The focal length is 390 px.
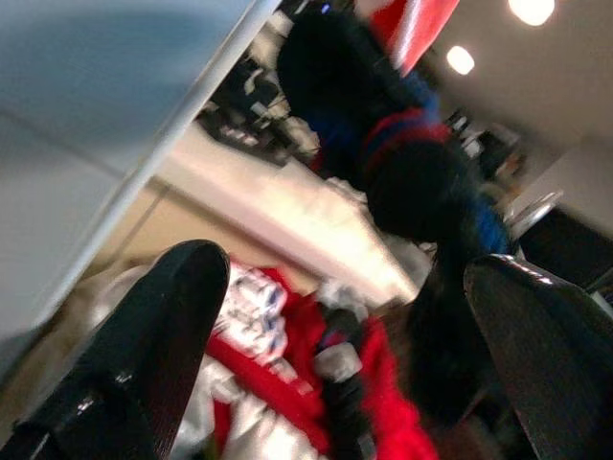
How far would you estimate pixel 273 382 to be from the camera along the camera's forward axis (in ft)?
0.977

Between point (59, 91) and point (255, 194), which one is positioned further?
point (255, 194)

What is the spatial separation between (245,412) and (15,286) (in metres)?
0.164

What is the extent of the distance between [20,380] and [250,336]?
0.546 feet

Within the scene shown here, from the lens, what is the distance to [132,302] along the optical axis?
0.221 ft

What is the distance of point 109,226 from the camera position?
0.228 m

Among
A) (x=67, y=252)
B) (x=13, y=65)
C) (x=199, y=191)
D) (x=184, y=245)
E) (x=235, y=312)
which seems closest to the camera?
(x=184, y=245)

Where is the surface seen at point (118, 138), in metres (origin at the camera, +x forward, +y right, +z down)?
(0.198, -0.098, -0.046)

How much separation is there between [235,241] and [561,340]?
48.6 cm

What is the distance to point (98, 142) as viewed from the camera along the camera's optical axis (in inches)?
7.68

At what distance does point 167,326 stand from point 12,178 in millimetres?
179

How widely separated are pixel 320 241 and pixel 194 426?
0.381 m

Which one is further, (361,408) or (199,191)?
(199,191)

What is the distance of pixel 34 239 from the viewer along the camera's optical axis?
0.214 m

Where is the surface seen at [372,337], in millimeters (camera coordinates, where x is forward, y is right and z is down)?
(413, 65, 114)

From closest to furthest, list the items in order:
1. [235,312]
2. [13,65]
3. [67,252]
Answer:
[13,65], [67,252], [235,312]

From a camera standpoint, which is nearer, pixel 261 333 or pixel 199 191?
pixel 261 333

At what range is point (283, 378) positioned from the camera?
1.028 feet

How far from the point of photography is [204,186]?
1.524 feet

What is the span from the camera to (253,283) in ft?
1.188

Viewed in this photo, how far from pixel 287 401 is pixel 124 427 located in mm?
261

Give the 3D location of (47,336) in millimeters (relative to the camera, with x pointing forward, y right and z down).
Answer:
(278, -189, 77)

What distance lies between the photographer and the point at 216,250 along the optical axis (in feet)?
0.318
